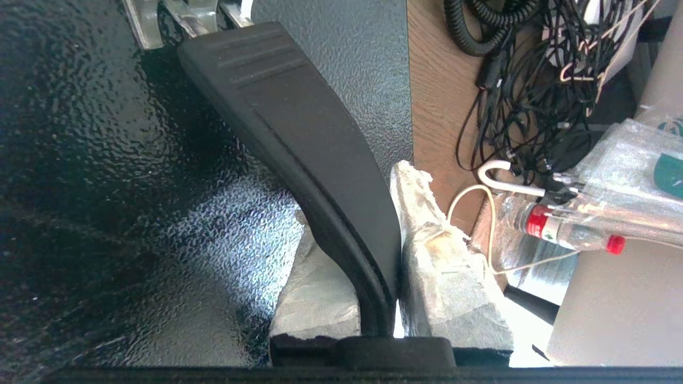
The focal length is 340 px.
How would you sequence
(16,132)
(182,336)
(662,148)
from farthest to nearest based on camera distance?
1. (662,148)
2. (182,336)
3. (16,132)

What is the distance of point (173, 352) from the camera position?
0.657 ft

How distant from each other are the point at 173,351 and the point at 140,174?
0.353ft

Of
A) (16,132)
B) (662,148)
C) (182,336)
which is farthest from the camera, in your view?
(662,148)

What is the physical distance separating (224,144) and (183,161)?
0.022m

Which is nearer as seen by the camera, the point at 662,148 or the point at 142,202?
the point at 142,202

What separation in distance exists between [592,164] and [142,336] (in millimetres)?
556

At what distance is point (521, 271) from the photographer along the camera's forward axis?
794 millimetres

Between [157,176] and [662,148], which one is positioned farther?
[662,148]

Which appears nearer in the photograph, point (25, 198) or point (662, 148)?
point (25, 198)

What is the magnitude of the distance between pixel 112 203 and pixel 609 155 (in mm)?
570

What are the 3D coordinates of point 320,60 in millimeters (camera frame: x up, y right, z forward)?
(84, -16, 216)

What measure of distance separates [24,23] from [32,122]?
35 mm

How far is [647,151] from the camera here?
0.463 meters

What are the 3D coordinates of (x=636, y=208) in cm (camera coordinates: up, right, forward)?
(-1.9, 40.3, 47.8)

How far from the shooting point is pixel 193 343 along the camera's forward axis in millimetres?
207

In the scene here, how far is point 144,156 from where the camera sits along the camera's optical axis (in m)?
0.162

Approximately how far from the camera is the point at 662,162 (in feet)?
1.502

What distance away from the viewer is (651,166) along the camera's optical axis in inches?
18.16

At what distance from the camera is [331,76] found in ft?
0.730

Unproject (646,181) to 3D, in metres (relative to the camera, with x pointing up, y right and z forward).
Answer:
(0.018, 0.404, 0.463)

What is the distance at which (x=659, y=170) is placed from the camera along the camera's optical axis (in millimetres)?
457

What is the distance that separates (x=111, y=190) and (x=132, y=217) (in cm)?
1.7
